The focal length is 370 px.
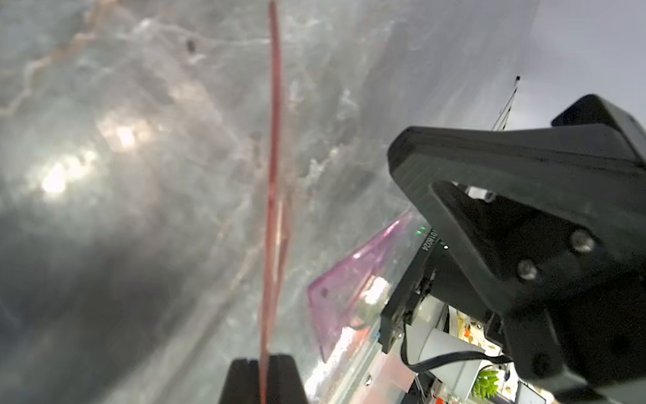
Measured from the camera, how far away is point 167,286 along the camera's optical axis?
0.283ft

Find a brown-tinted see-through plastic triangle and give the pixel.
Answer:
(272, 240)

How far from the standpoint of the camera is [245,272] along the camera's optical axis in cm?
11.5

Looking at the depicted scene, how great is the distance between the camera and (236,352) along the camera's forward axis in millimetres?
130

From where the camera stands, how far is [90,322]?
0.070m

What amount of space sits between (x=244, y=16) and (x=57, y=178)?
48 mm

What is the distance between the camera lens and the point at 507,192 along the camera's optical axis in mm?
133

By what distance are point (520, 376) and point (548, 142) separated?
3.00 inches

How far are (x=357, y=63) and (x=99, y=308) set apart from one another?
10.4 cm

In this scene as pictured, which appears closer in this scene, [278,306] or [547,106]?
[278,306]

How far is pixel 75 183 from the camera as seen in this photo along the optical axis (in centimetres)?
5.6

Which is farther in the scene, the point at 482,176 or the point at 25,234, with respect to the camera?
the point at 482,176

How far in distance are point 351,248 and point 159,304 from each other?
0.121 m

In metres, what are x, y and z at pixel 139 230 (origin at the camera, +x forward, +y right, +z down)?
(0.073, -0.038, 0.006)

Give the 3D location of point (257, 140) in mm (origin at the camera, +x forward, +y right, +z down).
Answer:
(96, -18, -15)

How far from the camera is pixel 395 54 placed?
6.09 inches

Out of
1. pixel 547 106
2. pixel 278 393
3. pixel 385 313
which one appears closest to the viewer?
pixel 278 393

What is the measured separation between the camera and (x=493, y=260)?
15.3 centimetres
